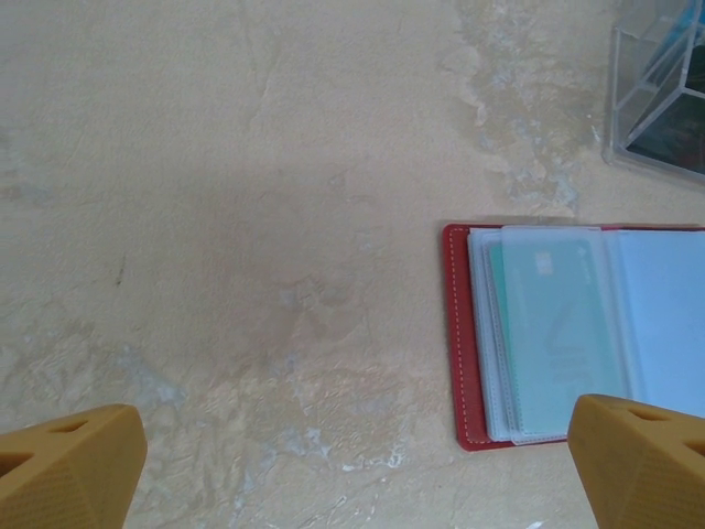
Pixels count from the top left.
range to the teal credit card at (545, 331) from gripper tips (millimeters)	140
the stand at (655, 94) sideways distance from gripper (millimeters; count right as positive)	155
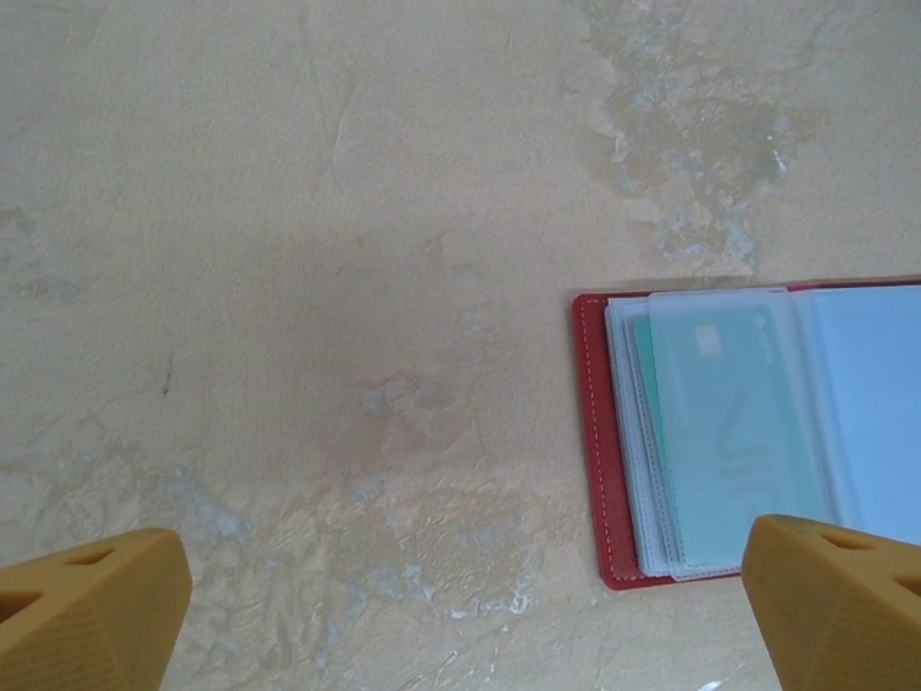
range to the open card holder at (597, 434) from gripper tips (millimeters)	120
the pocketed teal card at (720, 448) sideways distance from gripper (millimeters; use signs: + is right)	92
